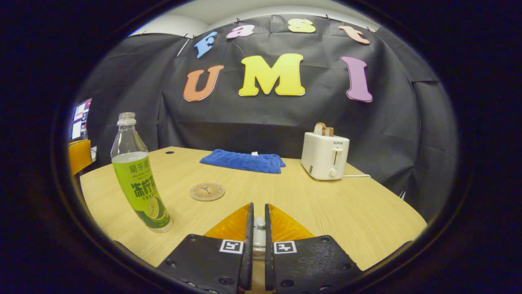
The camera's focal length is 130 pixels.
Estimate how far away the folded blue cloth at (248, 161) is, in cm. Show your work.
Real span ≈ 35.6 cm
Edges: (203, 157), (285, 165)
Apparent span = sqrt((285 - 203)^2 + (165 - 157)^2) = 82 px
Distance = focal length * real span / apparent span = 130 * 35.6 / 82 = 56.4 cm
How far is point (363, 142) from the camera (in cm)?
50.3
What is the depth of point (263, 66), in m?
0.570
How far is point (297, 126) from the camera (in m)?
0.578
